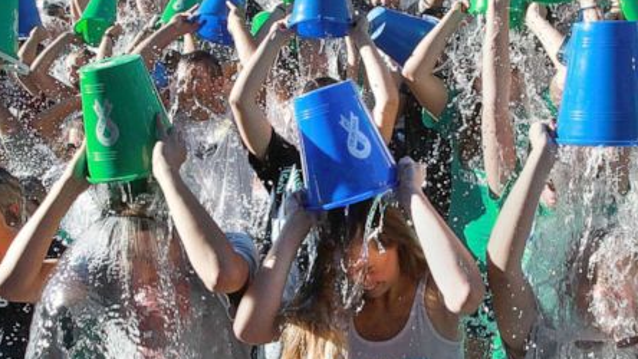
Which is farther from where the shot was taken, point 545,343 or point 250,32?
point 250,32

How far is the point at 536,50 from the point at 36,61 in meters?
2.80

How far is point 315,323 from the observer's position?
2.62m

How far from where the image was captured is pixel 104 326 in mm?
2542

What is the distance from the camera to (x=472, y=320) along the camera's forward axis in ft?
10.6

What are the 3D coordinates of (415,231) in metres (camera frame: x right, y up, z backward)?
(0.25, -0.13, -2.47)

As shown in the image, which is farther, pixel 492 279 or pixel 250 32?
pixel 250 32

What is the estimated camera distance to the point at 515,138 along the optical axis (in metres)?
3.13

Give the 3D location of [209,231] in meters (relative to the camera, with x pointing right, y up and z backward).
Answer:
(-0.28, -0.13, -2.46)

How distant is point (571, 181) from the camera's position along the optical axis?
294cm

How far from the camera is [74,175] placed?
2.58m

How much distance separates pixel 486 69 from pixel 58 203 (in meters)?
1.36

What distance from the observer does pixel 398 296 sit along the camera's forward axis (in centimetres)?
257

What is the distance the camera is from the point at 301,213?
2.55 meters

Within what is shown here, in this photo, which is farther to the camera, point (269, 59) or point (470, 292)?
point (269, 59)

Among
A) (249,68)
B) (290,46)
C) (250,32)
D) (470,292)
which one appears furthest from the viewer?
(290,46)

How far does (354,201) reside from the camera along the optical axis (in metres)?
2.49

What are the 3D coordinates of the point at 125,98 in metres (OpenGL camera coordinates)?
(-0.49, 0.21, -2.48)

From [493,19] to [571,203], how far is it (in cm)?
65

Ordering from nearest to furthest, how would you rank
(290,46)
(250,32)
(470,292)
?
(470,292)
(250,32)
(290,46)

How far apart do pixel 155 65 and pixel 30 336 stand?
7.21 feet

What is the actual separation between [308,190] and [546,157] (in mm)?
603

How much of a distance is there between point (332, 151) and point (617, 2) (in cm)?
175
